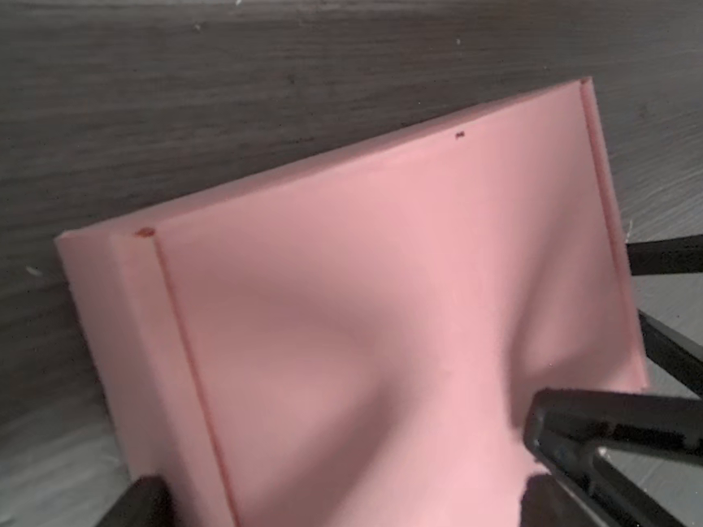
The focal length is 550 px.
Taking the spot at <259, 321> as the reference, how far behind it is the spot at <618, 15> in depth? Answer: 0.169 m
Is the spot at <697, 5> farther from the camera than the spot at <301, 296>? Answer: yep
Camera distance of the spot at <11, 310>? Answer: 0.113 m
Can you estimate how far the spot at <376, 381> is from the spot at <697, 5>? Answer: 0.335 m
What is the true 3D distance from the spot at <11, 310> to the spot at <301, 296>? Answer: 0.063 m
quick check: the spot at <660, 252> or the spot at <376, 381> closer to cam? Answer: the spot at <376, 381>
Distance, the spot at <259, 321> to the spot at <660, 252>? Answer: 0.154 m
